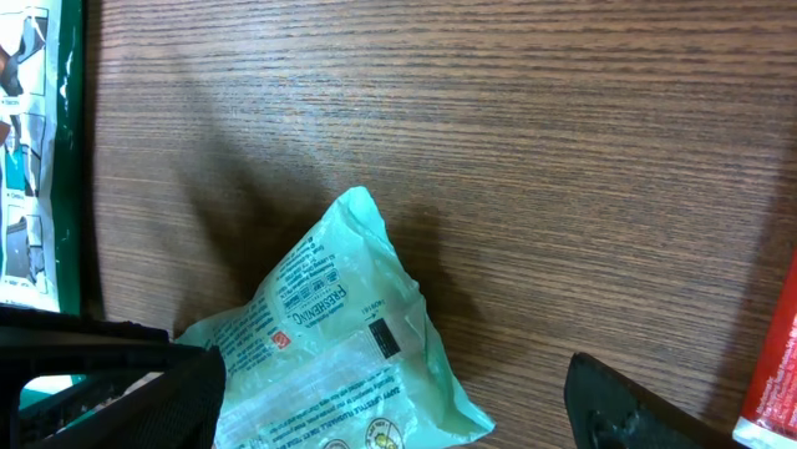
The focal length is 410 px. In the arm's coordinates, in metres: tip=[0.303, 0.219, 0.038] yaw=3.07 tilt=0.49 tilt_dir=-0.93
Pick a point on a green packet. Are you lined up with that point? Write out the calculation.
Green packet: pixel (341, 381)
Going straight down, the gripper lands at: (426, 333)
Gap right in the image ≈ -0.026 m
Gap up in the image ≈ -0.017 m
Image right, in the arm's axes = (cos(yaw), sin(yaw)) = (cos(3.07), sin(3.07)) = (-0.997, 0.072)
Image up, in the arm's axes = (-sin(yaw), cos(yaw)) = (-0.072, -0.997)
Move = gap right * image right + gap up * image up = -0.026 * (-0.997, 0.072) + (-0.017) * (-0.072, -0.997) = (0.027, 0.015) m
New position = tip + move = (0.303, 0.219) + (0.027, 0.015) = (0.330, 0.234) m
Distance to move = sqrt(0.027^2 + 0.015^2) = 0.031 m
Lined up (within 0.02 m)? 0.031 >= 0.02, so no
